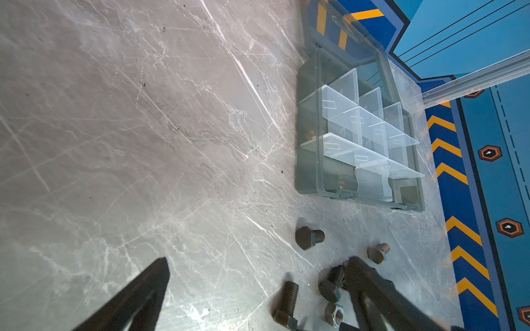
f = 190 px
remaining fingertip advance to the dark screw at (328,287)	8.3cm
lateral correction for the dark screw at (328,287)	Right
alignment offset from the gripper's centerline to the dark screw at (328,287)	Right by 9.2cm; down by 15.4cm
